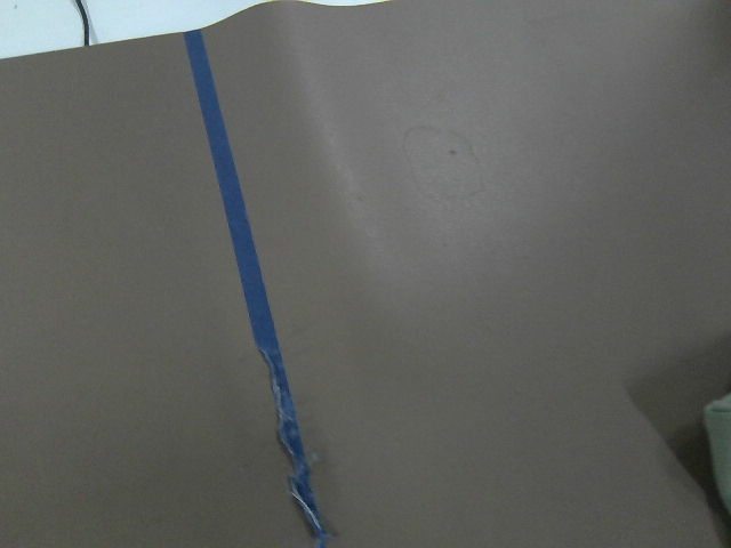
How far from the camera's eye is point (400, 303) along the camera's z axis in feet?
0.849

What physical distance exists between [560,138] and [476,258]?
9.7 centimetres

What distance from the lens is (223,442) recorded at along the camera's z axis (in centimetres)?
22.7

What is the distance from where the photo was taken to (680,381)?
0.257 m

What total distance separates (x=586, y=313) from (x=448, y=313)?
71 millimetres

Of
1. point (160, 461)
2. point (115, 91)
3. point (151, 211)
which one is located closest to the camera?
point (160, 461)

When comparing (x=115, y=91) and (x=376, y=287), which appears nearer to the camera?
(x=376, y=287)

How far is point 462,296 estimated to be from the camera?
0.264 meters

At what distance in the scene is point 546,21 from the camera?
345mm

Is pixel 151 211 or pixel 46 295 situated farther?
pixel 151 211

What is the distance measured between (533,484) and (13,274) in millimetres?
255

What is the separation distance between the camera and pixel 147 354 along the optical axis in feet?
0.782

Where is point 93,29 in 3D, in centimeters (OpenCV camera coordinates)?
(-22.5, -20.5, 43.6)

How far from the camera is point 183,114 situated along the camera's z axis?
0.289m

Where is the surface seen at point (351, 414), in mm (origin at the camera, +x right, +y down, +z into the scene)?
(-7, 61, 236)

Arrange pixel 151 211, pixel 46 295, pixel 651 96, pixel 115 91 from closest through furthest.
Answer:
pixel 46 295, pixel 151 211, pixel 115 91, pixel 651 96

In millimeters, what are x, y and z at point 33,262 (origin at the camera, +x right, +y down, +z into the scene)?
(-157, -7, 250)

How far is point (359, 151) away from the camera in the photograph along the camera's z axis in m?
0.291

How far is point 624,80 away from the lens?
331mm

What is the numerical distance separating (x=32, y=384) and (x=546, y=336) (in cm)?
23.5

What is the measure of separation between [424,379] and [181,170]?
16.3 cm

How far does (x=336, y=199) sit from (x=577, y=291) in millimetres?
132

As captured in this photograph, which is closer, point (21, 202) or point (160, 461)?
point (160, 461)
